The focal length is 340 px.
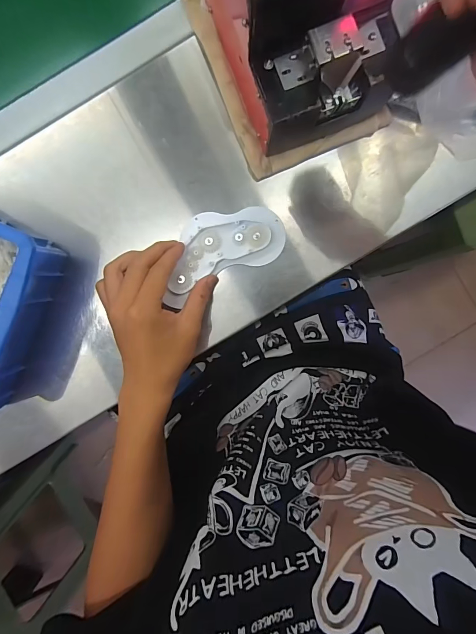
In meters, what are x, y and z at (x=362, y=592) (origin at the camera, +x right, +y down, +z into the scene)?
(0.073, 0.159, 0.219)

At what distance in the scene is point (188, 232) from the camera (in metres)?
0.350

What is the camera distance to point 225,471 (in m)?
0.325

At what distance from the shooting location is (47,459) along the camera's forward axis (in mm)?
1098

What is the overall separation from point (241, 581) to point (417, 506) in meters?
0.130

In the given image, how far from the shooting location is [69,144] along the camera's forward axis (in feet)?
1.185

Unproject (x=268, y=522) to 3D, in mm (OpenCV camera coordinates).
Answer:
(24, 160, 289)

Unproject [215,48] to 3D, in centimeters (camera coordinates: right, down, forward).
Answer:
(-2.4, -27.9, 32.5)

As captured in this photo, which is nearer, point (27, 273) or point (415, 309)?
point (27, 273)

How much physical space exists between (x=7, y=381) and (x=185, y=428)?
234 millimetres

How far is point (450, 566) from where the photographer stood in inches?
8.30

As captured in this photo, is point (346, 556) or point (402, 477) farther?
point (402, 477)

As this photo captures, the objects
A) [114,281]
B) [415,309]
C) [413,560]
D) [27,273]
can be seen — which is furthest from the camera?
[415,309]

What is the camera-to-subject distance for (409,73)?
0.211m

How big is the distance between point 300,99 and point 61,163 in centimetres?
27.1

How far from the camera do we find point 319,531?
266 mm

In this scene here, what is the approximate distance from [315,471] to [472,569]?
131mm

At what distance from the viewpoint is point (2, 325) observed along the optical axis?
0.961 feet

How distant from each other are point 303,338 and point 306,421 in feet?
0.465

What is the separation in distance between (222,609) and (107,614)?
0.180 metres

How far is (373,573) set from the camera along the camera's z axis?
22.4 cm

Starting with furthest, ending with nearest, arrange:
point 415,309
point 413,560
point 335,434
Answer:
point 415,309 > point 335,434 > point 413,560

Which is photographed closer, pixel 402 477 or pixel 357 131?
pixel 402 477
